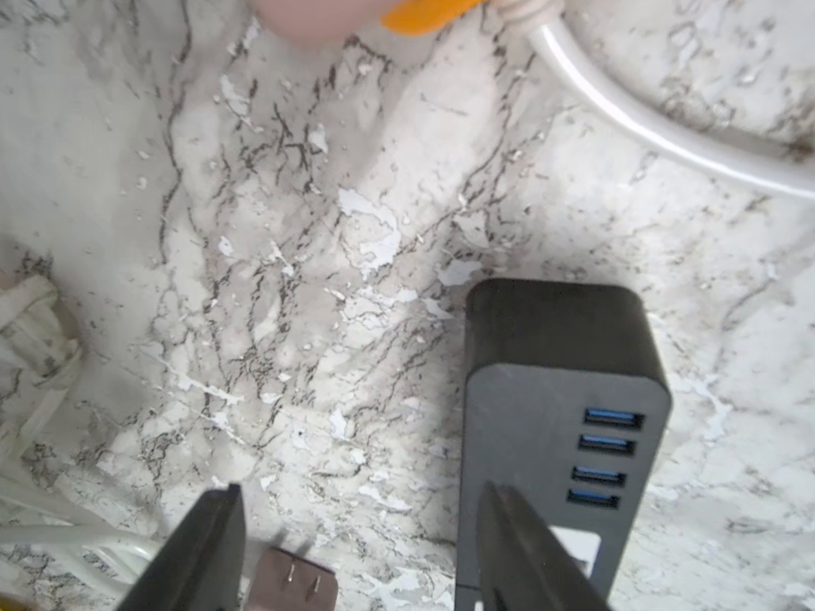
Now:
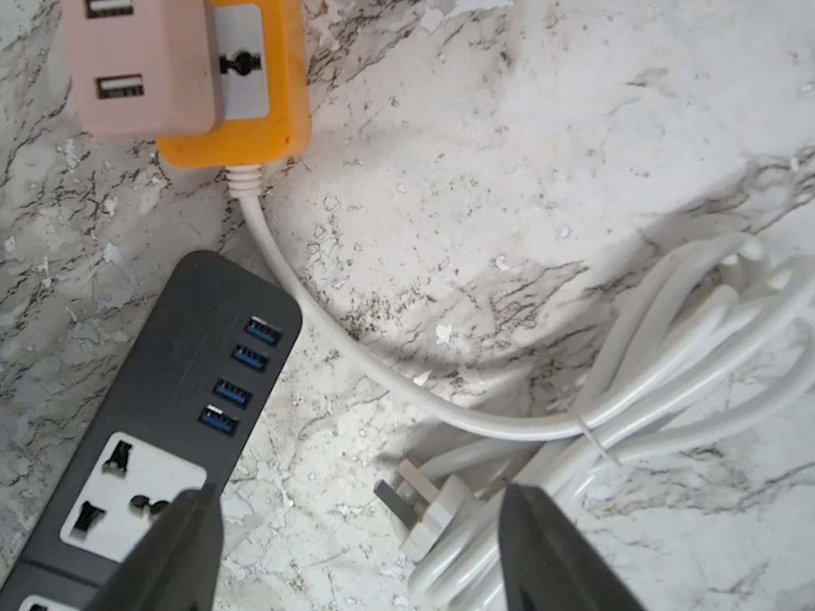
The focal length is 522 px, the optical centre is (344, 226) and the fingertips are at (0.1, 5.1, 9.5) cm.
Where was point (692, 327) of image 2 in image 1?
out of view
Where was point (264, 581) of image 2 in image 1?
[709, 496]
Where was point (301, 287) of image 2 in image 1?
[668, 121]
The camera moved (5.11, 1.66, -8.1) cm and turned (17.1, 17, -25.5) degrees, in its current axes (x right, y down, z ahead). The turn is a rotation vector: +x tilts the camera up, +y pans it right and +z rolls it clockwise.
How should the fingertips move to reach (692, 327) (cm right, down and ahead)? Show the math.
Match in image 1: out of view, so can't triangulate
Depth by eye ≈ 16.7 cm
Right of the camera ≈ 11.1 cm
Down from the camera ≈ 3.0 cm
From the fingertips = (right, down, depth) - fingertips = (11.1, 3.0, 16.7) - (0.1, 5.1, 9.5) = (11.0, -2.1, 7.2) cm
Would closing now pinch that exact spot? no
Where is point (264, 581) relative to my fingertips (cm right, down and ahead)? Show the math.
Match in image 1: (709, 496)
Lens distortion: small
Without the rotation = (709, 496) rotated by (-17.1, -17, 25.5) degrees = (383, 806)
Parallax in y = 806 - 581 = 225 px
Pixels from centre = 806 - 226 = 580 px
Depth = (focal length · move down - pixels from centre · move ahead) / parallax = (522 · 1.66 - 580 · (-8.1)) / 225 = (866.52 - (-4698)) / 225 = 5564.52 / 225 = 24.7 cm
Right of the camera ≈ -3.8 cm
Down from the camera ≈ 15.7 cm
From the fingertips = (right, down, depth) - fingertips = (-3.8, 15.7, 24.7) - (0.1, 5.1, 9.5) = (-3.9, 10.6, 15.2) cm
Would closing now pinch that exact spot? no
